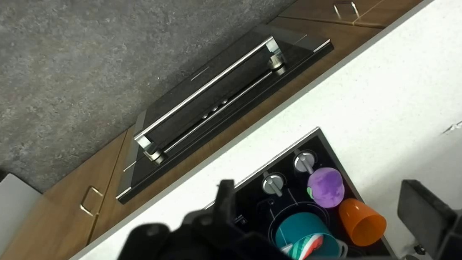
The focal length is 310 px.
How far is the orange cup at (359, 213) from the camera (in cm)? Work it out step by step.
Real span ≈ 10.1 cm
Edge pixels: (351, 198), (375, 241)
Apparent span = √((375 − 351)² + (241 − 198)²) = 49 px
Distance = focal length × real span ÷ apparent span = 310 × 10.1 ÷ 49 = 63.9 cm
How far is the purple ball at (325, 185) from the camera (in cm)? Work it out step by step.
Real span ≈ 7.3 cm
Edge pixels: (323, 167), (328, 207)
Apparent span = √((328 − 323)² + (207 − 167)²) = 40 px
Distance = focal length × real span ÷ apparent span = 310 × 7.3 ÷ 40 = 56.6 cm
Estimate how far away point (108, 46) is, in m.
1.198
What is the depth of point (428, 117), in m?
0.614
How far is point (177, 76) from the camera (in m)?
1.300
